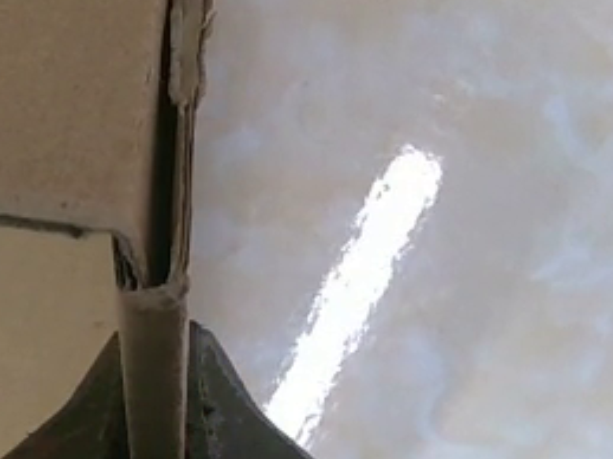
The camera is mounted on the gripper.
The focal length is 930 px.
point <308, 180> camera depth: 221 mm
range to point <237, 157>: 218 mm
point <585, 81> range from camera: 222 mm
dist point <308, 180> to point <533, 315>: 65 mm
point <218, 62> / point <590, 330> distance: 112 mm
